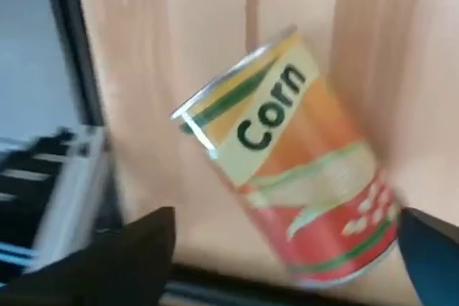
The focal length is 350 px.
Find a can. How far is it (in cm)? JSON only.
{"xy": [269, 121], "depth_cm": 12.7}
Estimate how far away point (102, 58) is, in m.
0.21
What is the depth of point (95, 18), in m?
0.20
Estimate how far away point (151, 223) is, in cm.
9.0
